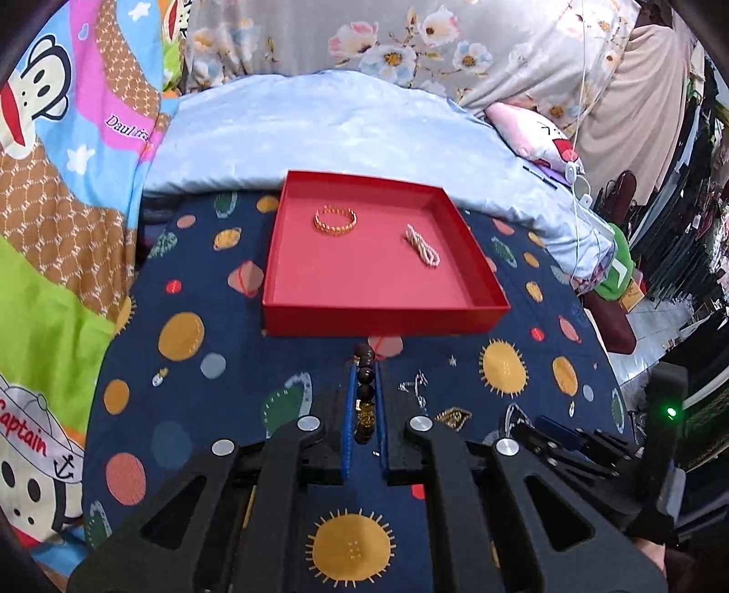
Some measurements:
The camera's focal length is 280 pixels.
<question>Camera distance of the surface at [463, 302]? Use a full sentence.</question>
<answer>The camera's distance to the surface at [463, 302] comes out to 0.328 m.</answer>
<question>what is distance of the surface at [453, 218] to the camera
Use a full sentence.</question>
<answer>The surface at [453, 218] has a depth from the camera of 0.380 m.</answer>
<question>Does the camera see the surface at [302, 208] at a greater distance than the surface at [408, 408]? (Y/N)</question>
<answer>Y</answer>
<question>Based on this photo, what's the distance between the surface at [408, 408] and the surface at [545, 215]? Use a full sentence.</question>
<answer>The straight-line distance between the surface at [408, 408] and the surface at [545, 215] is 0.615 m.</answer>
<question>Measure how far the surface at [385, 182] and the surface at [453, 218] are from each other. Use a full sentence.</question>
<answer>Between the surface at [385, 182] and the surface at [453, 218], the distance is 0.113 m.</answer>
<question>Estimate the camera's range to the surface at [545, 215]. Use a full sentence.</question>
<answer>The camera is separated from the surface at [545, 215] by 0.514 m.</answer>
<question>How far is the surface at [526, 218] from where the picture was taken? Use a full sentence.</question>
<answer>From the viewpoint of this photo, the surface at [526, 218] is 0.490 m away.</answer>
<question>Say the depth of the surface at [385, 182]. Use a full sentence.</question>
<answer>The surface at [385, 182] has a depth from the camera of 0.394 m.</answer>
